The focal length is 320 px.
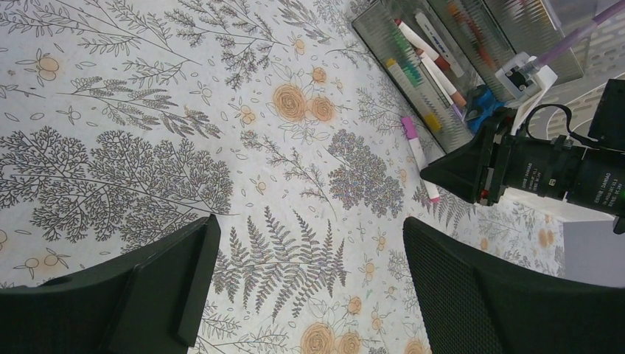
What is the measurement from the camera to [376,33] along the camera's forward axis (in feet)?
1.346

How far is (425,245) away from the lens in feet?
0.389

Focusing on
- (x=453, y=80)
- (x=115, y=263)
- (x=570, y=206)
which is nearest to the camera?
(x=115, y=263)

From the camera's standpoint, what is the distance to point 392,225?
0.385 meters

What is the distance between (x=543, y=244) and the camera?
633 mm

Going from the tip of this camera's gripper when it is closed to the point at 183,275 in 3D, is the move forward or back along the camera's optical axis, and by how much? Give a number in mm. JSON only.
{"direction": "back", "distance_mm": 40}

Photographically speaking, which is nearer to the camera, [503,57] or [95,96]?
[95,96]

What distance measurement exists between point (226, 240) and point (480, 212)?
423mm

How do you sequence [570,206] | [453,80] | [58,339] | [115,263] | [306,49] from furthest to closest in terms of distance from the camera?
[570,206], [453,80], [306,49], [115,263], [58,339]

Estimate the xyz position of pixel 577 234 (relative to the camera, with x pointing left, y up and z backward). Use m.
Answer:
(-0.609, -0.126, -0.724)

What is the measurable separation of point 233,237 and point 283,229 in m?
0.049

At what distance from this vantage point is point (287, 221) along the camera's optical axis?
0.989 ft

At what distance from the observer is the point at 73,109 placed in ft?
0.711

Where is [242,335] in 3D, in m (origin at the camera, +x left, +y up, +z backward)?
(0.060, -0.129, -0.261)

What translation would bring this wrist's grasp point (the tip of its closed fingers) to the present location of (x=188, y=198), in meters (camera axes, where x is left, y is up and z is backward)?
(0.098, 0.004, -0.103)

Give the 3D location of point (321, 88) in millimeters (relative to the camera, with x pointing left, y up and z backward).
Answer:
(-8, 101, -351)

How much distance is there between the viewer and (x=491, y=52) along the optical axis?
0.420 meters

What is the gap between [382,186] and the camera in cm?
38.5

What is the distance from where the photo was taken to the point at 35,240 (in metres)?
0.196

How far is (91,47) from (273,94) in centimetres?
15.0

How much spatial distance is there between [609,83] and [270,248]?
0.330m

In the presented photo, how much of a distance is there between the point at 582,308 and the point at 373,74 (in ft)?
1.282

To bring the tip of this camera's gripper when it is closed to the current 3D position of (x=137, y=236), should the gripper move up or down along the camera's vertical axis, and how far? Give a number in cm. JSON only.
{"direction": "down", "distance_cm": 2.2}

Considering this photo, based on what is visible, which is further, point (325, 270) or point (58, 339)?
point (325, 270)

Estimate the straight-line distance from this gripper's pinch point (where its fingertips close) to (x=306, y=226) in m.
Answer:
0.166

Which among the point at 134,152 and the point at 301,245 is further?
the point at 301,245

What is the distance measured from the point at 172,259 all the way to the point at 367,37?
384 millimetres
